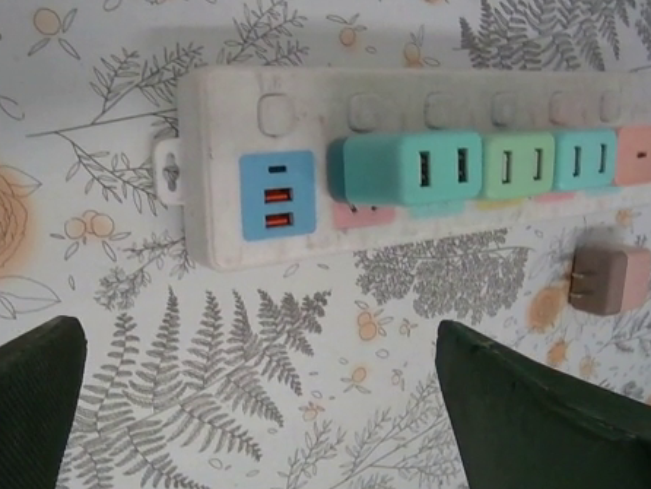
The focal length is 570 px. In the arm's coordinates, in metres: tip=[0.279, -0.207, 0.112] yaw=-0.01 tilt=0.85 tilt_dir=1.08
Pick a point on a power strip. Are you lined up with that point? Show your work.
Power strip: at (260, 126)
Going straight down, the gripper lands at: (143, 272)
Offset right in the image ~ 0.037 m
Offset up in the image ~ 0.058 m
Image right, in the arm's axes = (cos(yaw), sin(yaw)) = (cos(-0.01), sin(-0.01)) = (1.000, -0.010)
Image up, in the arm's axes = (-sin(yaw), cos(yaw)) = (0.010, 1.000)
Move = offset right * image right + offset up * image up = 0.037 * (1.000, -0.010) + 0.058 * (0.010, 1.000) = (0.038, 0.058) m
Target = tip + move = (0.279, -0.207) + (0.038, 0.058) = (0.317, -0.149) m
Length of the move = sqrt(0.038**2 + 0.058**2) = 0.069 m
Lined up (within 0.02 m)? 0.069 >= 0.02, so no
